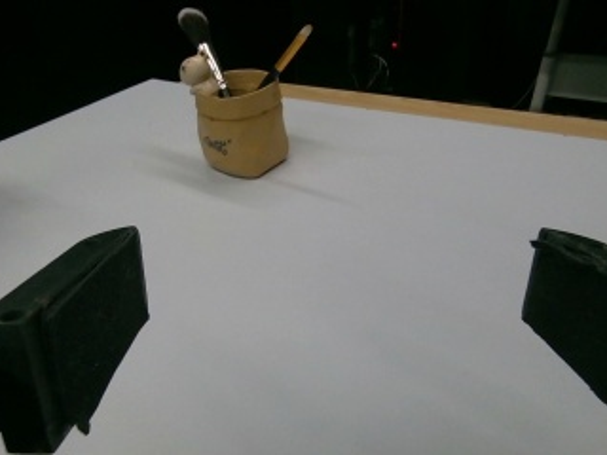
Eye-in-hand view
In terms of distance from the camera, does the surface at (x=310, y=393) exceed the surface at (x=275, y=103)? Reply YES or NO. NO.
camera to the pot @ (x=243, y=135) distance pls Roughly 35 centimetres.
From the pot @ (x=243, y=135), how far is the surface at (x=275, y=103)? Roughly 4 centimetres.
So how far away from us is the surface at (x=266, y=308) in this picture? Roughly 25 centimetres.
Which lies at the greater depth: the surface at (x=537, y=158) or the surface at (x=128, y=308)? The surface at (x=537, y=158).
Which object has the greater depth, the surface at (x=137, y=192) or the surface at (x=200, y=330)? The surface at (x=137, y=192).
